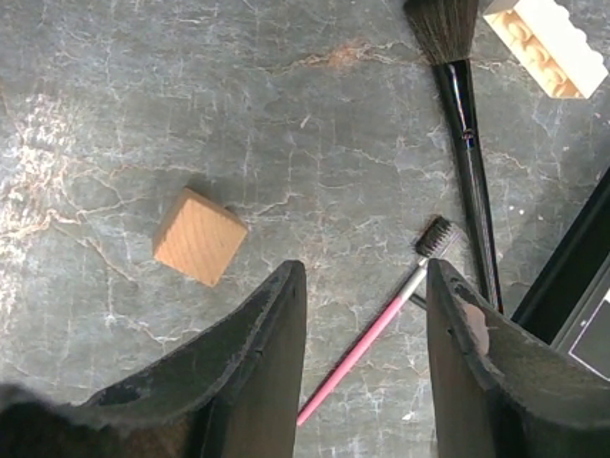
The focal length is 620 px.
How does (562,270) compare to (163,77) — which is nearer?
(163,77)

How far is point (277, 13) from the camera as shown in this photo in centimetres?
28.5

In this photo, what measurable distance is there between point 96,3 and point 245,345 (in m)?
0.222

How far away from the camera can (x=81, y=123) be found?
276 mm

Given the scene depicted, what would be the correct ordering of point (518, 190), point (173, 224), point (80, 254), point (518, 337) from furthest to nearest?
point (518, 190) → point (80, 254) → point (173, 224) → point (518, 337)

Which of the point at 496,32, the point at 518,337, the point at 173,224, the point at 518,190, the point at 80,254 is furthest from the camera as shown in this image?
the point at 518,190

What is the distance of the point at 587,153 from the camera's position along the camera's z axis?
0.344 m

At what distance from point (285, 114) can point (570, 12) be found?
0.562 feet

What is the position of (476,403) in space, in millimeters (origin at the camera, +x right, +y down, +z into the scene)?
(21, 21, 75)

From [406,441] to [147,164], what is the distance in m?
0.209

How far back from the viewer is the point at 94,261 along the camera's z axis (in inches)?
11.42

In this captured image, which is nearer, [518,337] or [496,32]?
[518,337]

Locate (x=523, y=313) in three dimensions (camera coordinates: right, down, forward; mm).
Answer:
(124, 48, 342)

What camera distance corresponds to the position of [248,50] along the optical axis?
0.286 meters

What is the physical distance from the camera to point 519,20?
29.7cm

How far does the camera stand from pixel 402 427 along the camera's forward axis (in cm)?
35.0

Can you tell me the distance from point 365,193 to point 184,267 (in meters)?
0.099

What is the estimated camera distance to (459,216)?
0.331m

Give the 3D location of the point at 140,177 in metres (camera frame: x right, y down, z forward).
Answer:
(-0.073, -0.024, 0.287)

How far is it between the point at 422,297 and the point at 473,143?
0.088 m

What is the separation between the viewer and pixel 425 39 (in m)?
0.296

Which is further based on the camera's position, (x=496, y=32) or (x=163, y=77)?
(x=496, y=32)

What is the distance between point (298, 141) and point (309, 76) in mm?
32
